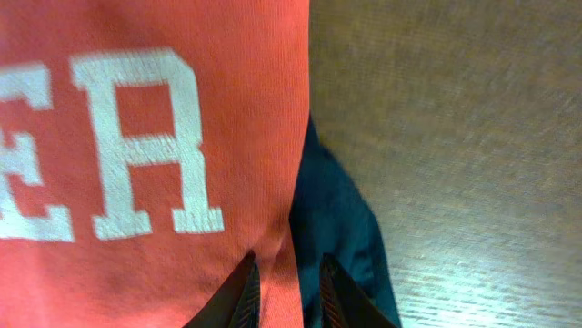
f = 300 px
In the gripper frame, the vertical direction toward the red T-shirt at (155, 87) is up.
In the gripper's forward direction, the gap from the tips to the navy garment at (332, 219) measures 0.7 inches.
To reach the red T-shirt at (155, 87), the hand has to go left.
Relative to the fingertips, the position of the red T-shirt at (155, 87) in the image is higher.
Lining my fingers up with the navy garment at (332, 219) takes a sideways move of 0.6 inches to the right.
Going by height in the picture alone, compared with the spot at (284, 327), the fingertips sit higher.
